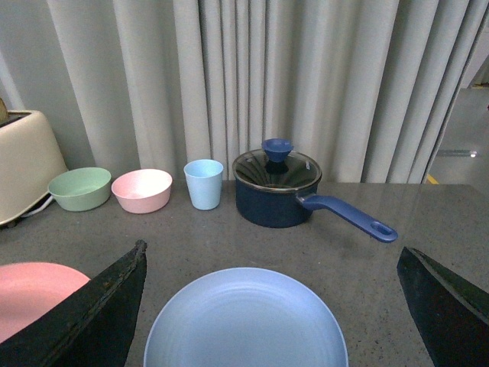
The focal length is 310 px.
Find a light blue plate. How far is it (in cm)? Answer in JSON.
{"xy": [245, 321], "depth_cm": 38.5}
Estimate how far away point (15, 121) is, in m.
0.561
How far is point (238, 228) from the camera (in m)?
0.562
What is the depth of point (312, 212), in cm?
58.1
